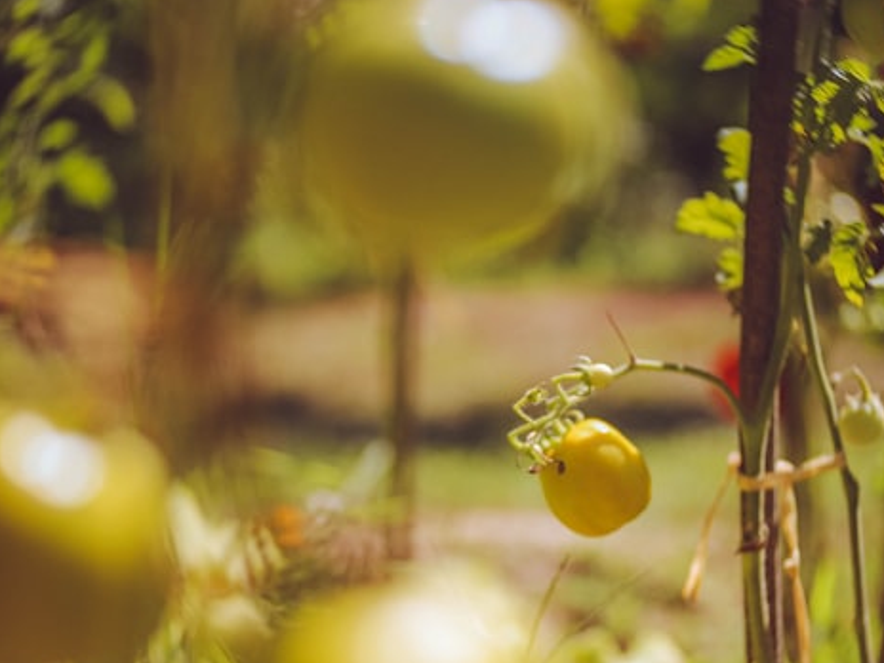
> What's the depth of the green unripe tomato at pixel (456, 115) in this frame? No need to be exact.
approx. 41 centimetres
> Taking depth into account, what's the distance between the surface at (250, 52) and the green unripe tomato at pixel (456, 115)? No need to be exact.
approx. 6 centimetres
> Camera-to-surface at (250, 52) range? No need to be exact.
approx. 44 centimetres
> Tell me the distance from the viewpoint to the surface at (126, 401). No need to be exact.
approx. 47 centimetres
